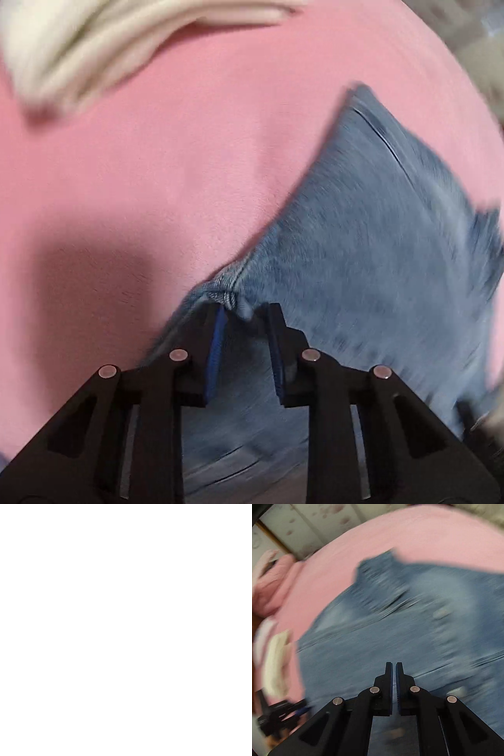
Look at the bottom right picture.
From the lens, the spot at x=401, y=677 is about 9.8 centimetres away.
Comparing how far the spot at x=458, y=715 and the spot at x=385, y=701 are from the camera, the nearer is the spot at x=458, y=715.
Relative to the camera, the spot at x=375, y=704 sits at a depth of 6.9 centimetres.
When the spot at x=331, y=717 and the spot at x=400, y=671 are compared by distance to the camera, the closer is the spot at x=331, y=717.
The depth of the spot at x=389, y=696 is 7.6 centimetres.
